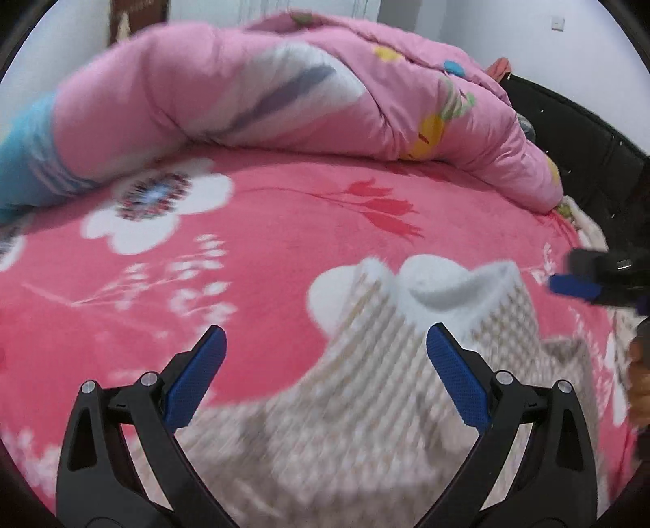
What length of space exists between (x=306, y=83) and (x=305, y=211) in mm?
210

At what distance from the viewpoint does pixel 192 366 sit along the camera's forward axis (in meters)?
0.076

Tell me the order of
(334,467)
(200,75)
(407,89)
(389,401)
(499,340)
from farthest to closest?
(407,89), (200,75), (499,340), (389,401), (334,467)

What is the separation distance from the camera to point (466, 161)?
46.6 centimetres

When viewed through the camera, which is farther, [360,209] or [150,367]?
[360,209]

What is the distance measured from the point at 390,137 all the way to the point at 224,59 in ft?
0.972

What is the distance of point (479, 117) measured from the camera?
367mm

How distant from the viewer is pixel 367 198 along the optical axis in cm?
34.6

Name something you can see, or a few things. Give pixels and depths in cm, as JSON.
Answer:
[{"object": "pink quilt", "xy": [264, 89], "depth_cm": 30.6}, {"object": "red floral bed cover", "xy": [264, 264], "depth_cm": 24.3}, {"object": "beige ribbed garment", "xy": [365, 406], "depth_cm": 13.7}]

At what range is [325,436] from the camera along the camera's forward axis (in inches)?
4.91

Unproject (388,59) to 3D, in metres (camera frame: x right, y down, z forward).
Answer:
(0.110, -0.354, 0.328)

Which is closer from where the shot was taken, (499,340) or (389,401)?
(389,401)

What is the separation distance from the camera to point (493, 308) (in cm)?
17.9

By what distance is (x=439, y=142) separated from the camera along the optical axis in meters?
0.413

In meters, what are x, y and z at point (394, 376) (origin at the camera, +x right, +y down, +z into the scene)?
(0.046, 0.079, 0.152)

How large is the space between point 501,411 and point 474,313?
159mm

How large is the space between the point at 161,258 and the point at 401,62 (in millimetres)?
478

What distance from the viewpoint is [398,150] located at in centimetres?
40.5
